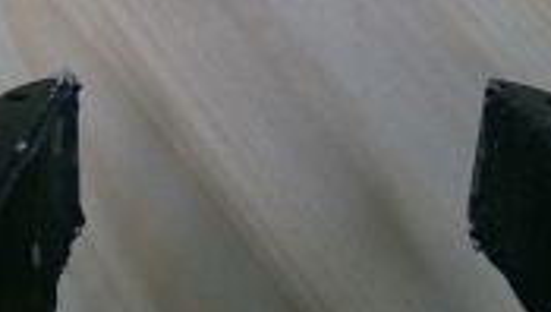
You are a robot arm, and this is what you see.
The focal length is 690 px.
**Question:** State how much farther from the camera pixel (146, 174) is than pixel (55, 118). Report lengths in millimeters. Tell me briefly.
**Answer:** My estimate is 48 mm.

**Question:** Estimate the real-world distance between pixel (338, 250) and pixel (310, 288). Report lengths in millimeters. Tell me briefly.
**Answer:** Around 9 mm, point to point.

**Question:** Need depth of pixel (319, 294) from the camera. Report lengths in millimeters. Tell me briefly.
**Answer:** I'd say 133 mm.

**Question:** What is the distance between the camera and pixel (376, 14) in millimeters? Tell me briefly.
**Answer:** Around 141 mm.

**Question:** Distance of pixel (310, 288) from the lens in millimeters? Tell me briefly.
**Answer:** 133 mm from the camera.

